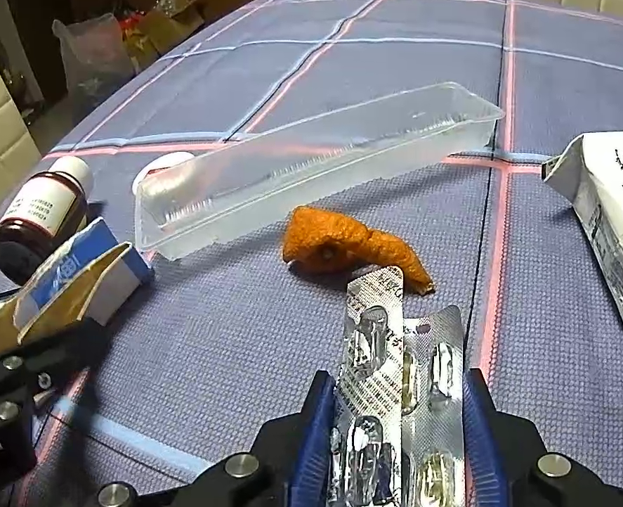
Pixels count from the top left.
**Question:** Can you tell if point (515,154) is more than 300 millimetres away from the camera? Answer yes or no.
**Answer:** No

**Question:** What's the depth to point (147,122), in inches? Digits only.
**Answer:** 11.7

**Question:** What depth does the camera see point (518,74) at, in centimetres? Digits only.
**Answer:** 25.5

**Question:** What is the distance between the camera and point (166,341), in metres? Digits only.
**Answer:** 0.156

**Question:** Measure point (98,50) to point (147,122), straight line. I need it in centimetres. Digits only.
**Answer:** 205.0

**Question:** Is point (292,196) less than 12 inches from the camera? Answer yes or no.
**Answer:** Yes

